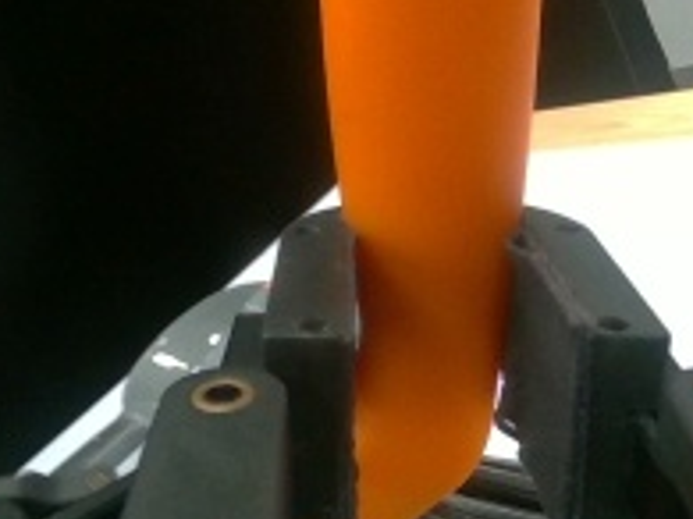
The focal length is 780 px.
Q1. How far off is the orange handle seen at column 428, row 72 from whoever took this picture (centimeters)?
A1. It's 8.2cm away.

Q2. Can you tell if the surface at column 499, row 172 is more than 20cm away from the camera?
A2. no

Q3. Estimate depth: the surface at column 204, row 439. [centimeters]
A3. Estimated at 6.6cm.

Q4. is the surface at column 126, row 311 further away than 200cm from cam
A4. no

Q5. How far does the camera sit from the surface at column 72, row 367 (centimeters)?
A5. 103.9cm, roughly.

